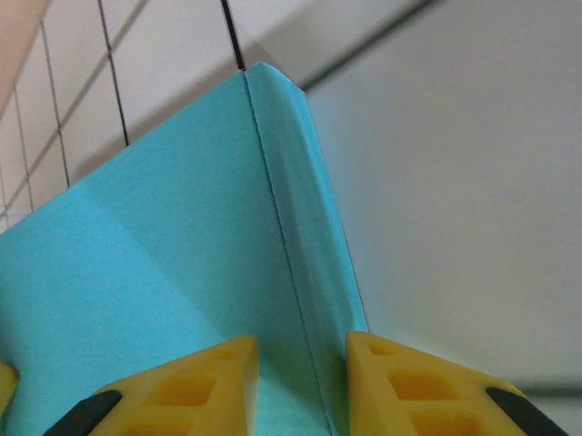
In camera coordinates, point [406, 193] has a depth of 10.1 centimetres.
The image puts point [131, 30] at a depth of 19.8 centimetres.
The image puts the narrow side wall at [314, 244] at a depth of 9.4 centimetres.
